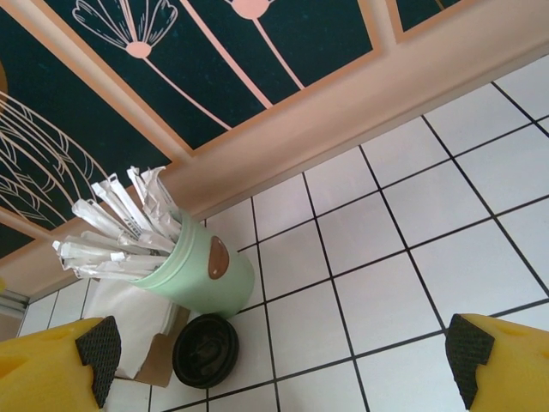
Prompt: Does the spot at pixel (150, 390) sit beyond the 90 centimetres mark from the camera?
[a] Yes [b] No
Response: b

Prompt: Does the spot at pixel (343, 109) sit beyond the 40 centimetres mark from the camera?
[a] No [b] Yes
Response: b

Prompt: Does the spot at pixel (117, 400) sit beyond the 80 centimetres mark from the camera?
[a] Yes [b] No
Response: b

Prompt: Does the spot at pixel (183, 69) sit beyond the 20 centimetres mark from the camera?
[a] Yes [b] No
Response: a

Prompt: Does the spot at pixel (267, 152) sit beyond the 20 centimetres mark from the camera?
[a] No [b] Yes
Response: b

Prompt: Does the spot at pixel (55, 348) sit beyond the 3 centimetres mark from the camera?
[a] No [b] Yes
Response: b

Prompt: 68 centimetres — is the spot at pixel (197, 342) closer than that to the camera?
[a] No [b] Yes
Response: b

